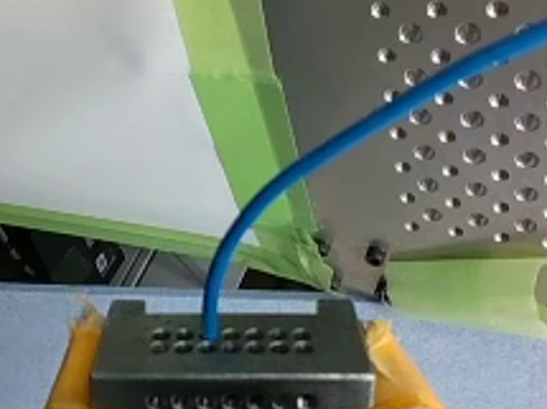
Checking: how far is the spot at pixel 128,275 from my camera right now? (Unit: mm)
About 1078 mm.
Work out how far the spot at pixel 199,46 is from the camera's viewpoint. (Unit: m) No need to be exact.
Estimated at 0.33 m.
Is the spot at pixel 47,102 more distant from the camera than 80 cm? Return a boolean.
False
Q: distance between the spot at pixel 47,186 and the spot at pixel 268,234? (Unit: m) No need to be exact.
roughly 0.15 m
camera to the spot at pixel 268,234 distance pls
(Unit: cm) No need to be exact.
I'd estimate 42 cm.
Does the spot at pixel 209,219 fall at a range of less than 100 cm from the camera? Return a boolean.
True
